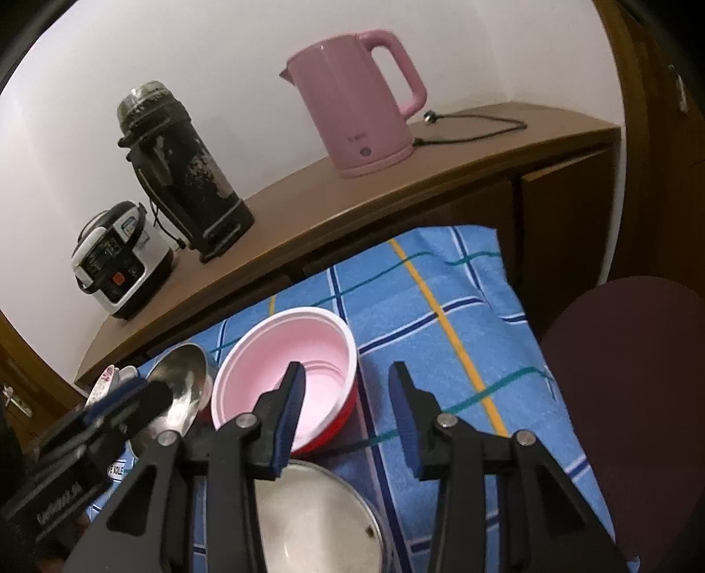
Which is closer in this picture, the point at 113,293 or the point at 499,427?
the point at 499,427

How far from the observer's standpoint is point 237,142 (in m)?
0.550

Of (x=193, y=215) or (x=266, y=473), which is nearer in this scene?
(x=266, y=473)

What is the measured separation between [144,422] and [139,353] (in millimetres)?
419

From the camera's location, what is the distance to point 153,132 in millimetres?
259

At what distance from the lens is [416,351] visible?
7.80 inches

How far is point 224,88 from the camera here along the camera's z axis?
45.0 centimetres

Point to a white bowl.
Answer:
(308, 520)

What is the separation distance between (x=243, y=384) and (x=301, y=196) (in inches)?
13.42

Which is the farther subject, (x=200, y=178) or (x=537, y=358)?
(x=200, y=178)

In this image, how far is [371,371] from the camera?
204 mm

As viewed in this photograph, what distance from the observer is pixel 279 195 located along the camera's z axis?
0.510 metres

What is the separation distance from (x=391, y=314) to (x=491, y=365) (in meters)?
0.098

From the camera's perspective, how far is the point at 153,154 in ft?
0.917

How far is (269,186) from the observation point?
2.051 feet

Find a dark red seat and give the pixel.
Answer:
(625, 396)

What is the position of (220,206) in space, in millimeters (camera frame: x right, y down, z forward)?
(-196, -152, 379)

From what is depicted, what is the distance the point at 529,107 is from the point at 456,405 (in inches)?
27.95

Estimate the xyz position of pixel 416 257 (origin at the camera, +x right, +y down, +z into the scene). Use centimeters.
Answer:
(7.3, -4.5, 26.6)
